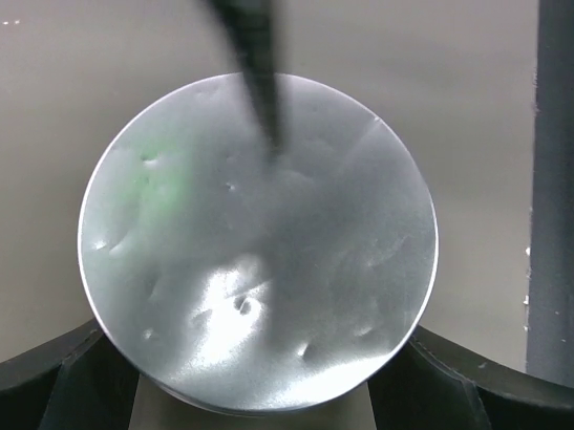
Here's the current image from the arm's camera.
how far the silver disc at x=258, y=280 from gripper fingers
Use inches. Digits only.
2.4
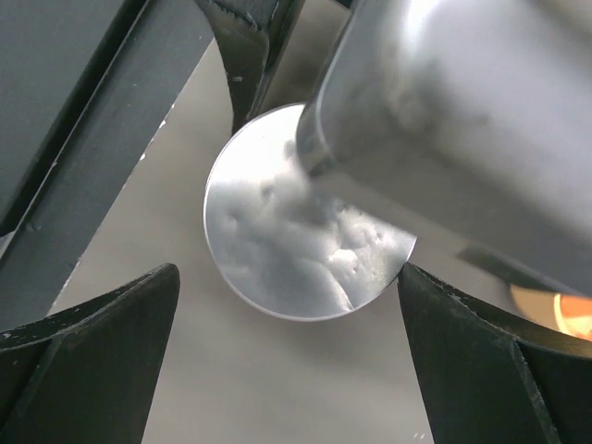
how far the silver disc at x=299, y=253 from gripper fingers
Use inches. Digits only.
0.7
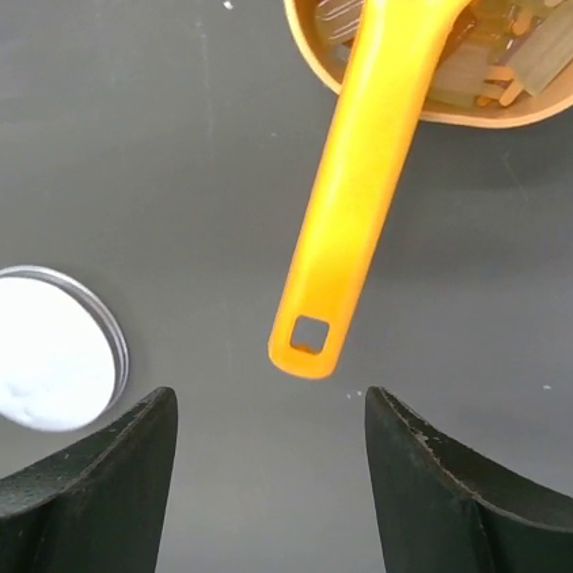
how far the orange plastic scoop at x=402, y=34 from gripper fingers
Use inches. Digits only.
4.0
